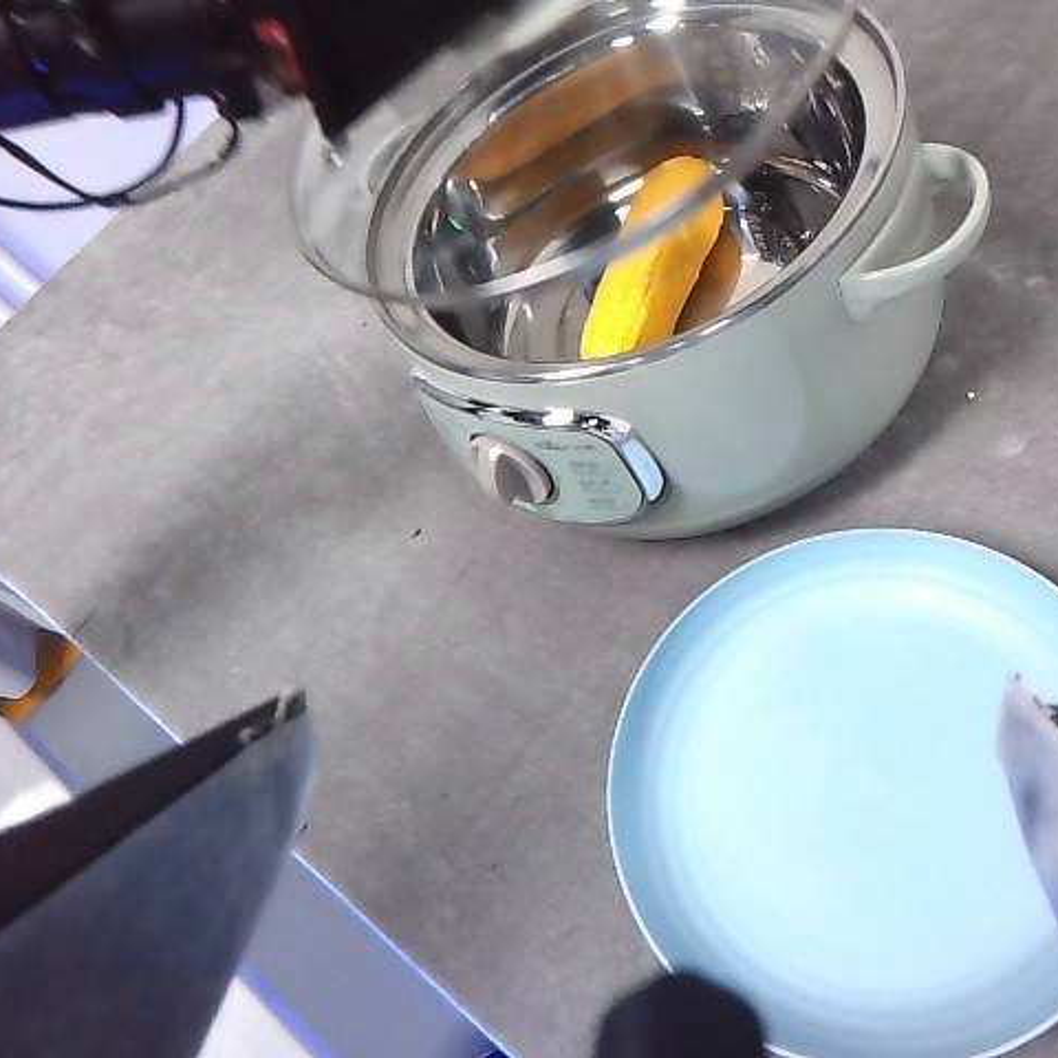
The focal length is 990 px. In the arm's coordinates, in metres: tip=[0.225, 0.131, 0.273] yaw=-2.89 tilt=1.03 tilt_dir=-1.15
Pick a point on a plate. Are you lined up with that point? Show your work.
Plate: pixel (878, 783)
Spot straight below the gripper: (866, 1042)
Error right in the picture ≈ 0.015 m
Error up in the picture ≈ 0.087 m
Picture right, in the arm's axes = (cos(yaw), sin(yaw)) = (cos(-2.89), sin(-2.89)) = (-0.969, -0.249)
Picture up, in the arm's axes = (-sin(yaw), cos(yaw)) = (0.249, -0.969)
Move = error right × picture right + error up × picture up = 0.015 × (-0.969, -0.249) + 0.087 × (0.249, -0.969) = (0.007, -0.088) m
Target = tip + move = (0.225, 0.131) + (0.007, -0.088) = (0.232, 0.043) m
Length of the move = √(0.007² + (-0.088)²) = 0.088 m
Lined up (within 0.02 m)? 0.088 ≥ 0.02, so no
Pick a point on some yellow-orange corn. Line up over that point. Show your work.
Yellow-orange corn: pixel (653, 256)
Spot straight below the gripper: (866, 1042)
Error right in the picture ≈ -0.050 m
Error up in the picture ≈ 0.308 m
Picture right, in the arm's axes = (cos(yaw), sin(yaw)) = (cos(-2.89), sin(-2.89)) = (-0.969, -0.249)
Picture up, in the arm's axes = (-sin(yaw), cos(yaw)) = (0.249, -0.969)
Move = error right × picture right + error up × picture up = -0.050 × (-0.969, -0.249) + 0.308 × (0.249, -0.969) = (0.125, -0.286) m
Target = tip + move = (0.225, 0.131) + (0.125, -0.286) = (0.350, -0.155) m
Length of the move = √(0.125² + (-0.286)²) = 0.312 m
Lined up before moving (within 0.02 m)? 0.312 ≥ 0.02, so no
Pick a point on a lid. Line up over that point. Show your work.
Lid: pixel (583, 131)
Spot straight below the gripper: (866, 1042)
Error right in the picture ≈ -0.082 m
Error up in the picture ≈ 0.393 m
Picture right, in the arm's axes = (cos(yaw), sin(yaw)) = (cos(-2.89), sin(-2.89)) = (-0.969, -0.249)
Picture up, in the arm's axes = (-sin(yaw), cos(yaw)) = (0.249, -0.969)
Move = error right × picture right + error up × picture up = -0.082 × (-0.969, -0.249) + 0.393 × (0.249, -0.969) = (0.177, -0.360) m
Target = tip + move = (0.225, 0.131) + (0.177, -0.360) = (0.402, -0.229) m
Length of the move = √(0.177² + (-0.360)²) = 0.401 m
Lined up before moving (within 0.02 m)? 0.401 ≥ 0.02, so no
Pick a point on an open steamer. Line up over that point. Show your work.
Open steamer: pixel (759, 417)
Spot straight below the gripper: (866, 1042)
Error right in the picture ≈ -0.008 m
Error up in the picture ≈ 0.203 m
Picture right, in the arm's axes = (cos(yaw), sin(yaw)) = (cos(-2.89), sin(-2.89)) = (-0.969, -0.249)
Picture up, in the arm's axes = (-sin(yaw), cos(yaw)) = (0.249, -0.969)
Move = error right × picture right + error up × picture up = -0.008 × (-0.969, -0.249) + 0.203 × (0.249, -0.969) = (0.058, -0.195) m
Target = tip + move = (0.225, 0.131) + (0.058, -0.195) = (0.283, -0.064) m
Length of the move = √(0.058² + (-0.195)²) = 0.203 m
Lined up before moving (within 0.02 m)? 0.203 ≥ 0.02, so no
